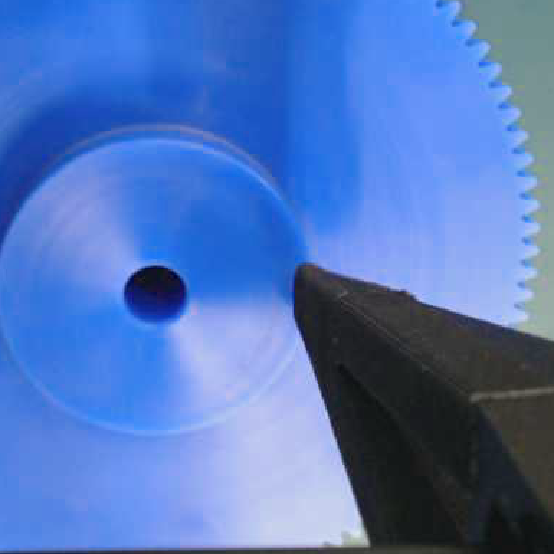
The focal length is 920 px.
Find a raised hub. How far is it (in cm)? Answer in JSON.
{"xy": [151, 284], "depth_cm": 18.5}
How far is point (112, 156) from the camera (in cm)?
17.1
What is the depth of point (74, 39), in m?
0.172
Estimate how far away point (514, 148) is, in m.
0.183
